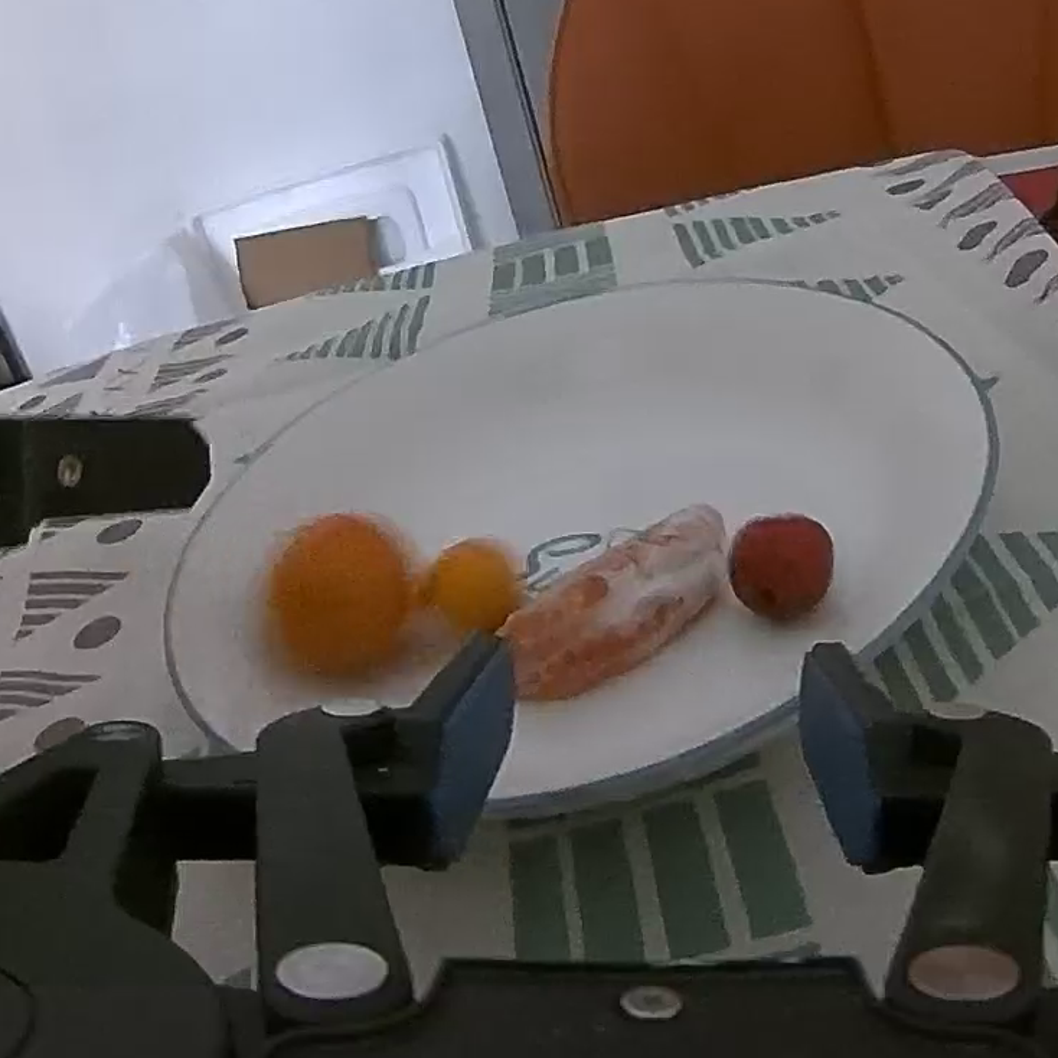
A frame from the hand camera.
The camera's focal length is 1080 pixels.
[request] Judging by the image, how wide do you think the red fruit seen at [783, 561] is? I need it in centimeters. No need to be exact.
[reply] 2 cm.
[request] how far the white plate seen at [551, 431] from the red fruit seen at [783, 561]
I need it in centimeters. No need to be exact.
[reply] 12 cm.
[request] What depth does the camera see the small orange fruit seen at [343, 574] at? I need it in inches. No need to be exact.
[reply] 10 in.
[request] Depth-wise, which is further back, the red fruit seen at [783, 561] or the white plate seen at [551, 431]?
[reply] The white plate.
